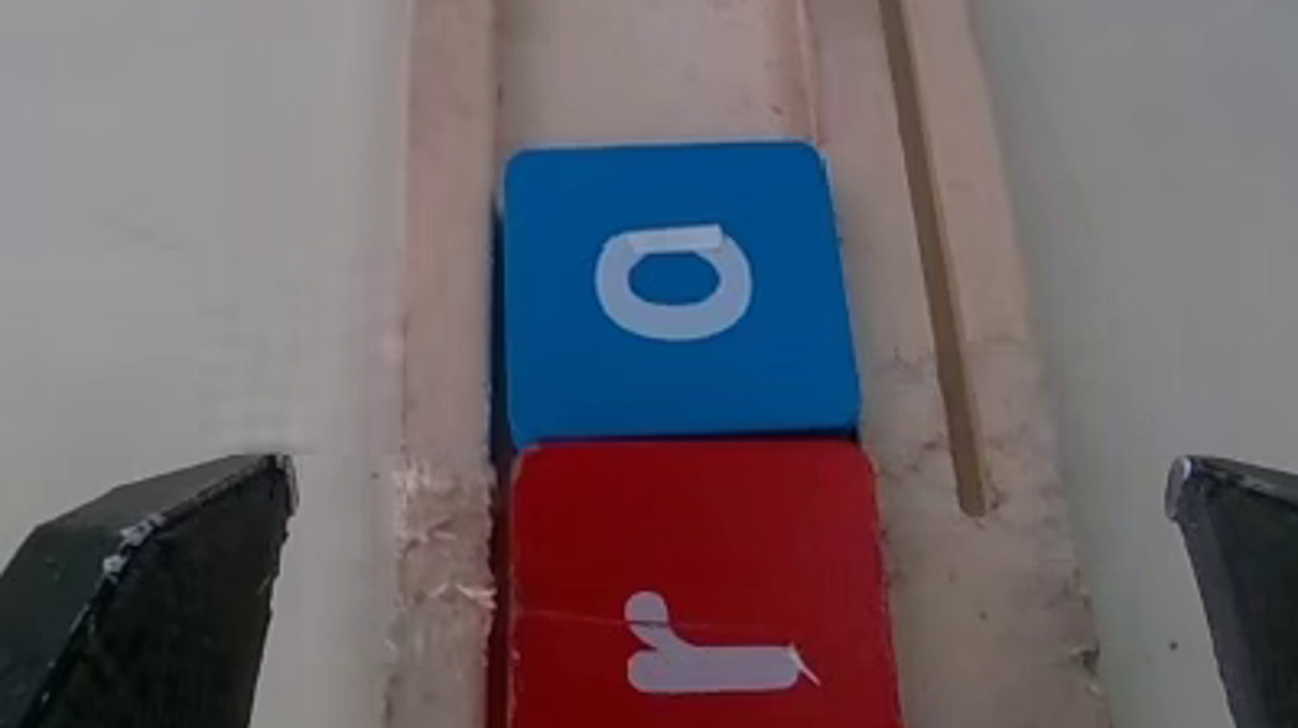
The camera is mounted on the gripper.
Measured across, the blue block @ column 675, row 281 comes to 1.2 inches.
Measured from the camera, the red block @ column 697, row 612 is 4.0 inches away.
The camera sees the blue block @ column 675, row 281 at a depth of 4.5 inches.
